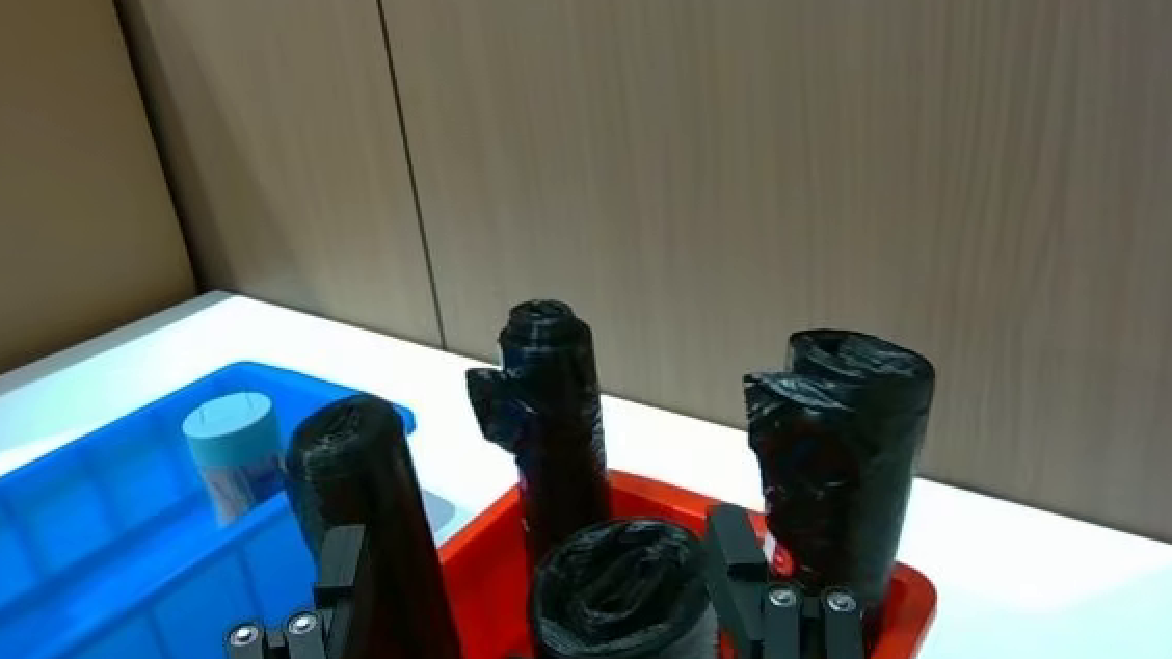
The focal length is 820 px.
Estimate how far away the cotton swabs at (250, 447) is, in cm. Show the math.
Actual span ~ 4.5 cm
Edge pixels: (200, 469), (278, 436)
Span in pixels = sqrt((278 - 200)**2 + (469 - 436)**2) = 85 px
Depth = focal length * actual span / span in pixels = 820 * 4.5 / 85 = 43.4 cm
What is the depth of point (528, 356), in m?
0.325
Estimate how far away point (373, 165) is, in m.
0.689
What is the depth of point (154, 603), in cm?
35.0
